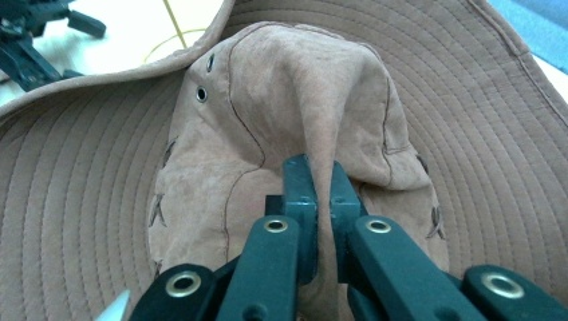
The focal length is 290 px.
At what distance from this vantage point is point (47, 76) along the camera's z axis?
314 millimetres

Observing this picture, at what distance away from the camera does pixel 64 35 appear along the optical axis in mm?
433

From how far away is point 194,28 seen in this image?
1.478 ft

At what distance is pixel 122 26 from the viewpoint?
0.46m

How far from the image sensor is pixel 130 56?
428 mm

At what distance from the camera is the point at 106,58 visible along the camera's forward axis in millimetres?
426

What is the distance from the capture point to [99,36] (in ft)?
1.33

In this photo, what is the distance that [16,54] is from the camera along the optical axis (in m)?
0.30

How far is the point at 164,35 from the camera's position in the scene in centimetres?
44.6
